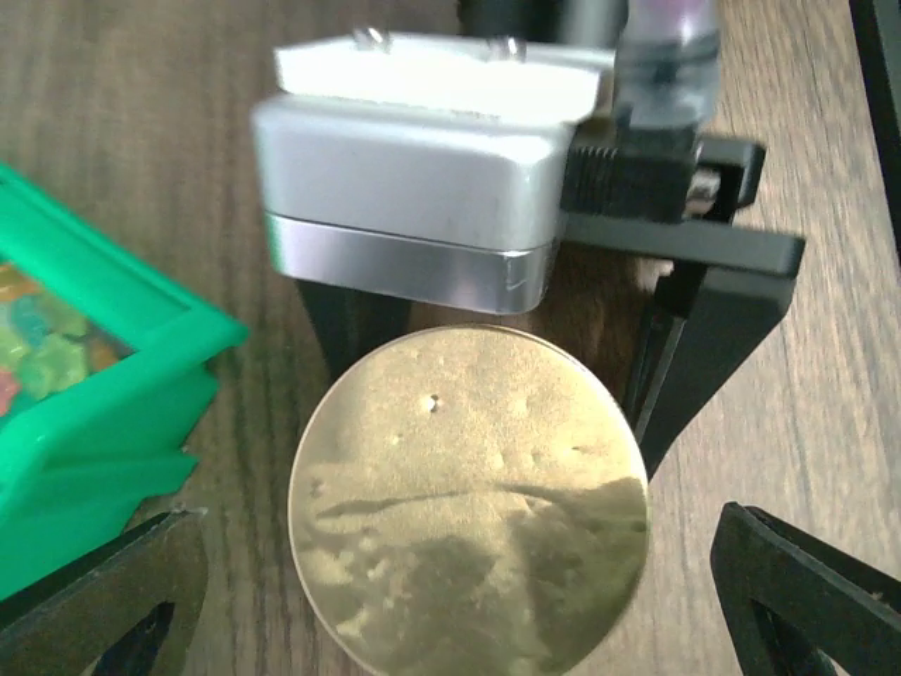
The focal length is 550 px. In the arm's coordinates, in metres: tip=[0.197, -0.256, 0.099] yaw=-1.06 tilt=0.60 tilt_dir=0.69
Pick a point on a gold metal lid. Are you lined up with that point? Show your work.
Gold metal lid: at (468, 499)
Where the gripper would land if it went straight down: (473, 520)
Gap right in the picture ≈ -0.001 m
Gap up in the picture ≈ 0.005 m
Picture right, in the arm's axes = (cos(yaw), sin(yaw)) = (cos(-1.06), sin(-1.06)) = (0.489, -0.872)
Picture up, in the arm's axes = (-sin(yaw), cos(yaw)) = (0.872, 0.489)
Move = gap right * picture right + gap up * picture up = -0.001 * (0.489, -0.872) + 0.005 * (0.872, 0.489) = (0.004, 0.003) m
Goal = tip + move = (0.197, -0.256) + (0.004, 0.003) = (0.201, -0.253) m
Distance to move = sqrt(0.004^2 + 0.003^2) = 0.005 m
Lined up (within 0.02 m)? 0.005 < 0.02, so yes
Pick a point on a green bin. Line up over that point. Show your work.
Green bin: at (138, 366)
Where the gripper would land if it went straight down: (473, 520)
Gap right in the picture ≈ -0.092 m
Gap up in the picture ≈ 0.037 m
Picture right, in the arm's axes = (cos(yaw), sin(yaw)) = (cos(-1.06), sin(-1.06)) = (0.489, -0.872)
Picture up, in the arm's axes = (-sin(yaw), cos(yaw)) = (0.872, 0.489)
Move = gap right * picture right + gap up * picture up = -0.092 * (0.489, -0.872) + 0.037 * (0.872, 0.489) = (-0.013, 0.098) m
Goal = tip + move = (0.197, -0.256) + (-0.013, 0.098) = (0.184, -0.158) m
Distance to move = sqrt((-0.013)^2 + 0.098^2) = 0.099 m
Lined up before moving (within 0.02 m)? 0.099 >= 0.02, so no
